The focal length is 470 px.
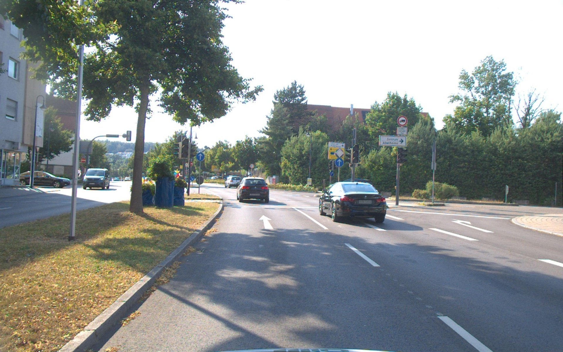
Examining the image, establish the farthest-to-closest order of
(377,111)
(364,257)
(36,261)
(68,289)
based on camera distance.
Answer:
1. (377,111)
2. (364,257)
3. (36,261)
4. (68,289)

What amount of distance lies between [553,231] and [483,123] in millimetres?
54264

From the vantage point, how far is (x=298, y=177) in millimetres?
58313

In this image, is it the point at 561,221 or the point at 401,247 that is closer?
the point at 401,247

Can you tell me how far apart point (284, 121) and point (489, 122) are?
30.8 m

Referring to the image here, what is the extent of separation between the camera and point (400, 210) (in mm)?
23312

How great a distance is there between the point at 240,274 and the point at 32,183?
36042mm

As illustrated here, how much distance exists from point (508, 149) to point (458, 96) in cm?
3039

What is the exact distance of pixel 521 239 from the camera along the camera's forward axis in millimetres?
12659

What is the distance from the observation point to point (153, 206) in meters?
19.7

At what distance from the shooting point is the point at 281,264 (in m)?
8.26

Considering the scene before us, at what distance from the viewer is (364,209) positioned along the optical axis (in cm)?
1572

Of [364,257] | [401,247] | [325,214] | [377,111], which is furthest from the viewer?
[377,111]

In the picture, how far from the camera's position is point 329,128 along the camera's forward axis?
226ft

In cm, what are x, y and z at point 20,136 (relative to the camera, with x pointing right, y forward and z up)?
(-1943, 3462, 253)

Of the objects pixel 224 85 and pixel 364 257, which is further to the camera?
pixel 224 85

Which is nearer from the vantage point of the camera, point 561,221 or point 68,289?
point 68,289

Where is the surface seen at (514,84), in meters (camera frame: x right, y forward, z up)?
(34.81, 72.29, 12.83)

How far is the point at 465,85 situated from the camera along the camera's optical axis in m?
69.2

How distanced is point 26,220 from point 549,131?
40182 mm

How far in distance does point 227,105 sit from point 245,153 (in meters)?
51.8

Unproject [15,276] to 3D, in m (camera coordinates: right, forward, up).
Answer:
(-3.63, 6.37, -1.32)

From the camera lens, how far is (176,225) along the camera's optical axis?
13420 millimetres
